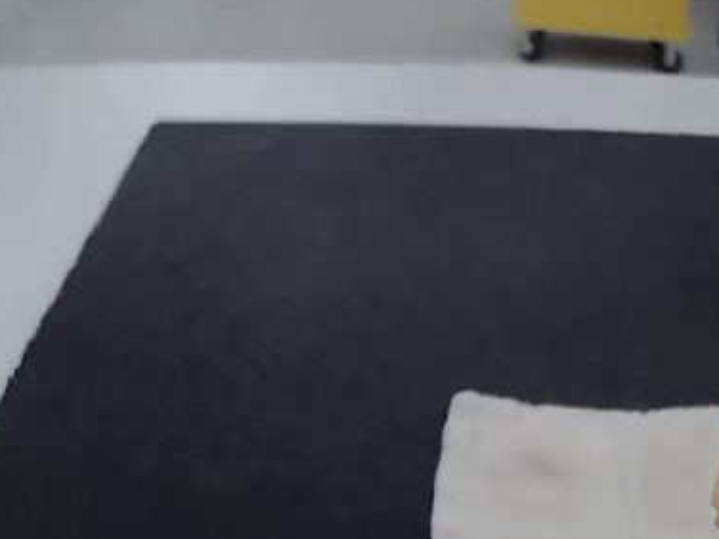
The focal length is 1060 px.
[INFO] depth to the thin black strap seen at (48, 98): Can't see any thin black strap
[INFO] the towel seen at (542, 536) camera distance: 42.0cm
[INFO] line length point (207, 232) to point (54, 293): 12.0cm
